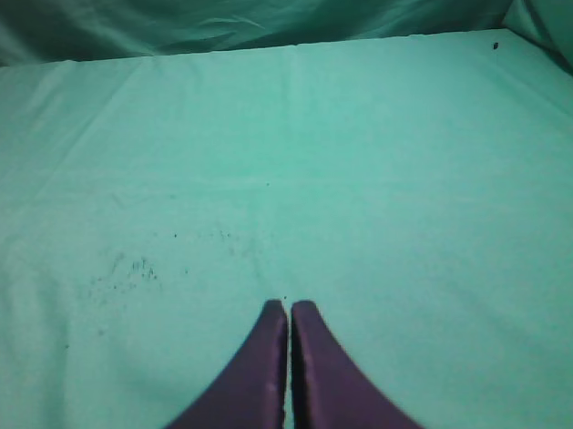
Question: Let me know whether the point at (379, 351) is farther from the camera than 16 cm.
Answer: yes

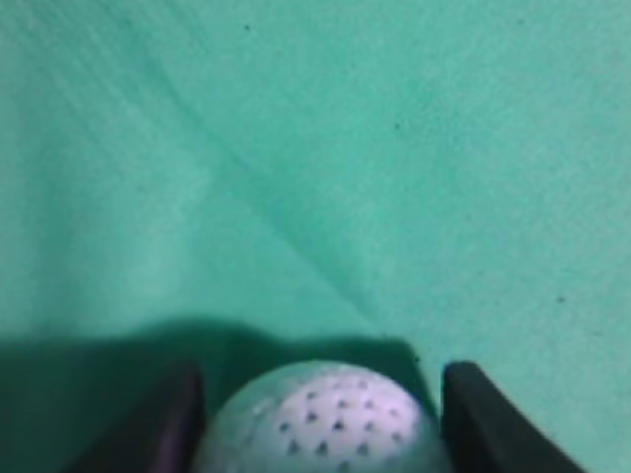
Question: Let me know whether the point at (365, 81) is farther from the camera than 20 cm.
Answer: no

